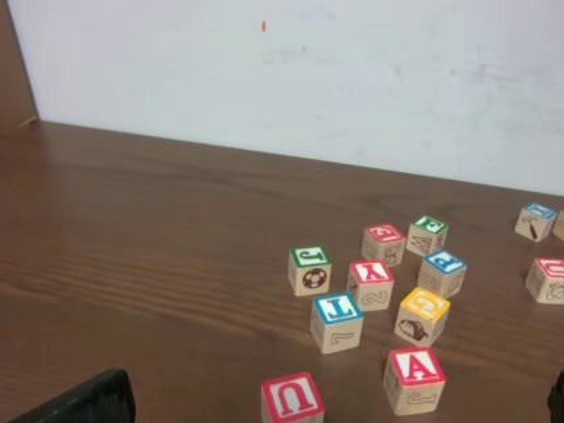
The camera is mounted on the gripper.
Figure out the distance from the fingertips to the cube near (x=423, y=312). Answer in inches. 9.3 in
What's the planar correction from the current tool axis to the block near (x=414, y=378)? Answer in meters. Right 0.047 m / down 0.124 m
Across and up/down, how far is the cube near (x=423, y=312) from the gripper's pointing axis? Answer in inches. Right 2.5 in / down 4.6 in
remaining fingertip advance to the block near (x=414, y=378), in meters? 0.135 m
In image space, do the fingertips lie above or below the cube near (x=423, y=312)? Below
